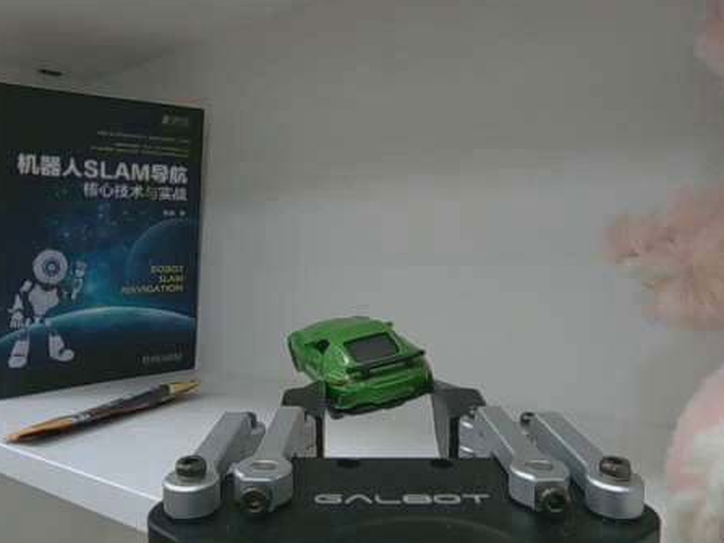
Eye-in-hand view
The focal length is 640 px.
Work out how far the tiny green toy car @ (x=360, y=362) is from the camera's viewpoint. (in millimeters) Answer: about 215 mm
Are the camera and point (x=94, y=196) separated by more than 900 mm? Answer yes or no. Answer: no
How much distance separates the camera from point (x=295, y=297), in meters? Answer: about 0.552 m
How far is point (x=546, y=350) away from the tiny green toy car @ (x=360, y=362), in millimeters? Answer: about 237 mm
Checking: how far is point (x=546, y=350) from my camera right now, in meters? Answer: about 0.418 m
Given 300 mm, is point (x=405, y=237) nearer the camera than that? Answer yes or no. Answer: no
